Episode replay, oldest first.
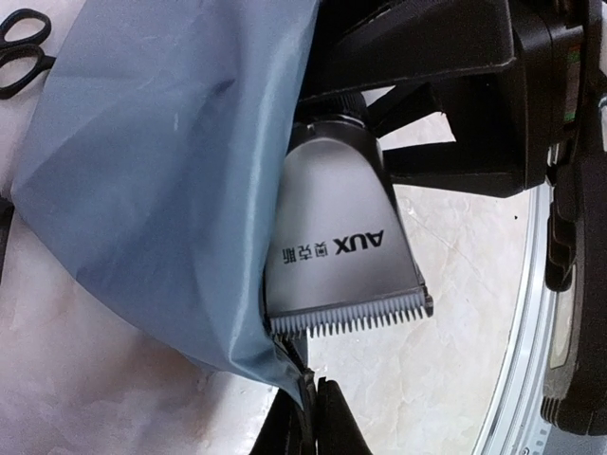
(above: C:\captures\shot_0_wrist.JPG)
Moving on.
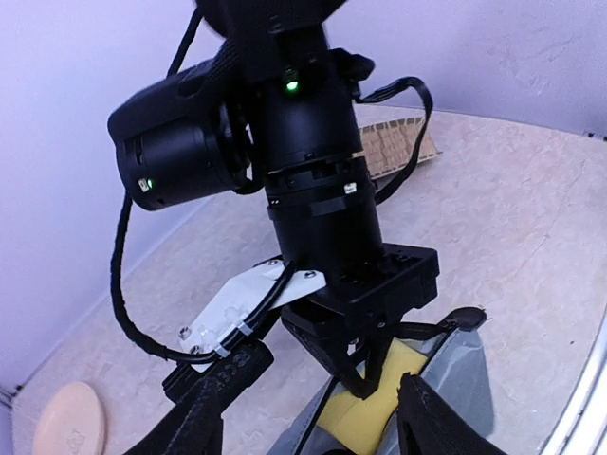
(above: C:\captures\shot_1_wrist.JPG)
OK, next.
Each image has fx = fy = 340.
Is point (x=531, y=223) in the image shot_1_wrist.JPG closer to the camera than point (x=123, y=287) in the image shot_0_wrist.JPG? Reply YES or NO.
NO
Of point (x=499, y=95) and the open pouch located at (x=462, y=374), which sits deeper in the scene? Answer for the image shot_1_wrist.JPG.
Point (x=499, y=95)
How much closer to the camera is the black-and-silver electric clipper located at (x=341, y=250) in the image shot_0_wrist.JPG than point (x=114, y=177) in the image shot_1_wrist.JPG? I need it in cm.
51.4 cm
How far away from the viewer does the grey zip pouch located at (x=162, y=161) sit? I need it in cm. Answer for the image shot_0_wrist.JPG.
~9.1 cm
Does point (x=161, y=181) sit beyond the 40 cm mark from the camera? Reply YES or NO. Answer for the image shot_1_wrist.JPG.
NO
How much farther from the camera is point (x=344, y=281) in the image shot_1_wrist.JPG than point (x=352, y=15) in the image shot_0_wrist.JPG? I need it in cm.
6.6 cm
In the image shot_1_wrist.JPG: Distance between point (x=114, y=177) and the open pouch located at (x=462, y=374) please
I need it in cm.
~66.6 cm
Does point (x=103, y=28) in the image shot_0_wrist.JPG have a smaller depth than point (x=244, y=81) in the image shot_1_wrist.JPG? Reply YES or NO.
YES
